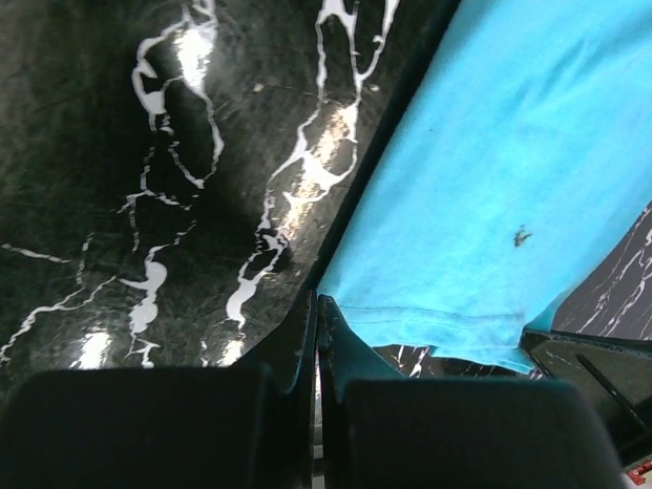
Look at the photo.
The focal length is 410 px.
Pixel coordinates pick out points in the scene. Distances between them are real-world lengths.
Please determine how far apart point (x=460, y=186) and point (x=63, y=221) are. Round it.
0.14 meters

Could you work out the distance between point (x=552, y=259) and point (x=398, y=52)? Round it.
0.16 meters

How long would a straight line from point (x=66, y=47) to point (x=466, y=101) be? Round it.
0.12 meters

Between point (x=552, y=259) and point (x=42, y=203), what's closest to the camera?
Point (x=42, y=203)

